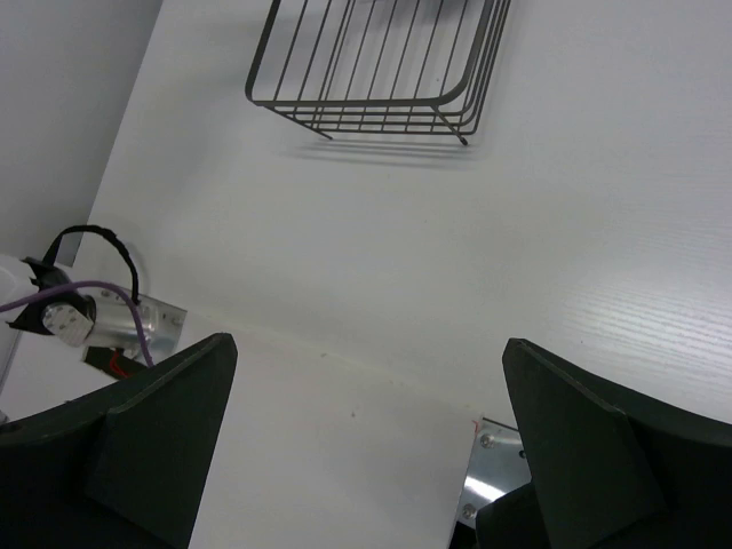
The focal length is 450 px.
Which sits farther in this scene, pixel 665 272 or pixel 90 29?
pixel 90 29

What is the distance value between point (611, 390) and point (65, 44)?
1.030 m

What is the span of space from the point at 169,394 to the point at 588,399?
9.1 centimetres

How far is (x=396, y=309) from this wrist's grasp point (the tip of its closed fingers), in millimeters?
309

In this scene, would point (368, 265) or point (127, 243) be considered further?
point (127, 243)

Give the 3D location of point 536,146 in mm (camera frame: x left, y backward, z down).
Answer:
(-153, -423, -126)

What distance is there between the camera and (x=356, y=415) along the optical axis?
0.449 m

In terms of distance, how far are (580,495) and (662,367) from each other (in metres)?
0.305

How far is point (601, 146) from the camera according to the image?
1.295ft

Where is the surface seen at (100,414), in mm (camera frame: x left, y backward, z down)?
(50, -81, 25)

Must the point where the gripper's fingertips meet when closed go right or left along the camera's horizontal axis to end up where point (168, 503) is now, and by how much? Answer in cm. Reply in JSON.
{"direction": "left", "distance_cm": 4.4}

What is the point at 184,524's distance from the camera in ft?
0.361

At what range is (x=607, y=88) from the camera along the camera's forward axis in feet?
1.317

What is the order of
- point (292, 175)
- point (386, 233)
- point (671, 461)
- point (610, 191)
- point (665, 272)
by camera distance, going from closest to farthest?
point (671, 461), point (665, 272), point (610, 191), point (386, 233), point (292, 175)

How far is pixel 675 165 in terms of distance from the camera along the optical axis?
364 mm

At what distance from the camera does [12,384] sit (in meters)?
0.772

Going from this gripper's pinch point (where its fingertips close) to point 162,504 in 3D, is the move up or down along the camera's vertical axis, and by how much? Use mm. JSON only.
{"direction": "down", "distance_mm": 28}

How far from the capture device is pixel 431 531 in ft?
1.284

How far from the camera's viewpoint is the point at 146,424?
0.302ft

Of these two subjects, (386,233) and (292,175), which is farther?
(292,175)

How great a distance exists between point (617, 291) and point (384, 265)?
218mm

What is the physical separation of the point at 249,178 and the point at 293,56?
17.7 cm

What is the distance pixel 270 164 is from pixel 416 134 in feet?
0.687

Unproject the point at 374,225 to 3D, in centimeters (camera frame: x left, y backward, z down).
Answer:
(0.0, -49.0, -5.9)

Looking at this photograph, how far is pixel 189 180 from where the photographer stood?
2.170 feet

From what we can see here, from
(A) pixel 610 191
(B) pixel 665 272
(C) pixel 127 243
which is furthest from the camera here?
(C) pixel 127 243

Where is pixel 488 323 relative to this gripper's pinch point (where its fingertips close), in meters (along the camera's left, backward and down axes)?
(-0.107, -0.263, 0.018)
